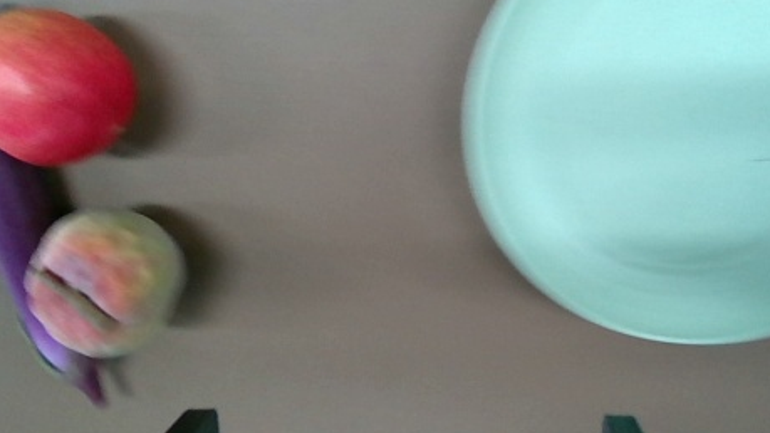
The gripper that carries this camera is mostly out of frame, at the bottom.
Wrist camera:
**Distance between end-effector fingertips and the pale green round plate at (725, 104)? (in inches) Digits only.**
9.3

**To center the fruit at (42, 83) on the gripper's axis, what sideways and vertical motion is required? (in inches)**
left: 7.3, up: 3.7

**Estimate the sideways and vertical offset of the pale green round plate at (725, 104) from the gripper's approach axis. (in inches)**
right: 5.7, up: 3.3

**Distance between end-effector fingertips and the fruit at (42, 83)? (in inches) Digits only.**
10.1

